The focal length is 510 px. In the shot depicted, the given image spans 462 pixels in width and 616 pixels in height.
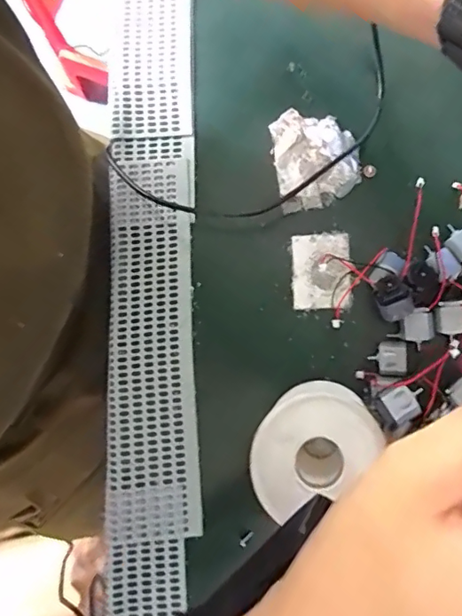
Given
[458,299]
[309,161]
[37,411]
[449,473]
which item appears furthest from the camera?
[37,411]

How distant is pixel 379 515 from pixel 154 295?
0.745 feet

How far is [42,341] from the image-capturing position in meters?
0.248

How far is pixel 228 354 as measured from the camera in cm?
44.6

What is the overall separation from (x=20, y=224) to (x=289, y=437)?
15.2 centimetres

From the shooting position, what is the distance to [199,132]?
1.097ft

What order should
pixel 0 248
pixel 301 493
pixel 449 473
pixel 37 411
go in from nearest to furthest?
pixel 449 473 < pixel 0 248 < pixel 301 493 < pixel 37 411

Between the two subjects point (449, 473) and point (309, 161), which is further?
point (309, 161)

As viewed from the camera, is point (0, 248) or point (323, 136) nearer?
point (0, 248)

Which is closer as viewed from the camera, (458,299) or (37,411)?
(458,299)

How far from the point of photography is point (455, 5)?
0.160m

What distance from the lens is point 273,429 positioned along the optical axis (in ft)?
0.834

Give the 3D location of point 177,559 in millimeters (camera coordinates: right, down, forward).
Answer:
(-28, 140, 318)

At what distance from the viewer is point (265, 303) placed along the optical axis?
41.8 cm

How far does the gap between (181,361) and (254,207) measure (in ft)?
0.346

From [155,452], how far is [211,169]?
0.576 feet

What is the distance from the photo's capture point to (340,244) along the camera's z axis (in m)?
0.313

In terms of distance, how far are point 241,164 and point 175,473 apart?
192mm

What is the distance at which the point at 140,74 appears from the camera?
341mm

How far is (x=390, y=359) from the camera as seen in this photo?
0.953 ft

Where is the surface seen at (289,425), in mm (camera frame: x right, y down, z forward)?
(29, 55, 253)

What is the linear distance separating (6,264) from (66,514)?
31.0 centimetres

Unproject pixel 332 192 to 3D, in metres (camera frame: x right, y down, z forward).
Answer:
(0.064, -0.074, 0.315)
